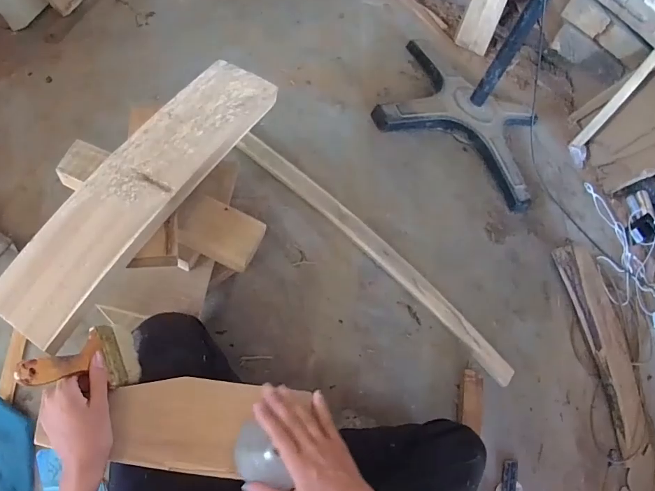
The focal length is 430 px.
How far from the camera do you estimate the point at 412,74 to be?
1206 millimetres

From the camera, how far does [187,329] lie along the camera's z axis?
0.53m

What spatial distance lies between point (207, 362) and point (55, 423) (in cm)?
21.2

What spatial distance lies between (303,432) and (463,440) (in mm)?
318

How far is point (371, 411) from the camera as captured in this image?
0.75m

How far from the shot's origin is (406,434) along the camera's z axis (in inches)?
24.80

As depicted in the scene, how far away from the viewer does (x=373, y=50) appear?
1.23 m

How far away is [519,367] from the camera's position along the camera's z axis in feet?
2.84

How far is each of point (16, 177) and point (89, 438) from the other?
69.6 cm

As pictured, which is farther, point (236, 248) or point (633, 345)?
point (633, 345)

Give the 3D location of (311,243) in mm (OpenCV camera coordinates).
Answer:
(-32, -4, 865)

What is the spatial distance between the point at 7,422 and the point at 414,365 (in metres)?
0.77

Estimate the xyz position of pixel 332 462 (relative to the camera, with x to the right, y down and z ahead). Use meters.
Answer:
(0.014, 0.236, 0.435)

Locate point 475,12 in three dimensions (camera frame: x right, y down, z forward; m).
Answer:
(0.545, -0.800, 1.275)

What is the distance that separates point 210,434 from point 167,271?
29.1 centimetres

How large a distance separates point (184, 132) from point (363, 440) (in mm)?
536

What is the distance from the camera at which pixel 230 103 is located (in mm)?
633

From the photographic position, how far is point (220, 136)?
23.84 inches

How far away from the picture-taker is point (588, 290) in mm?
987
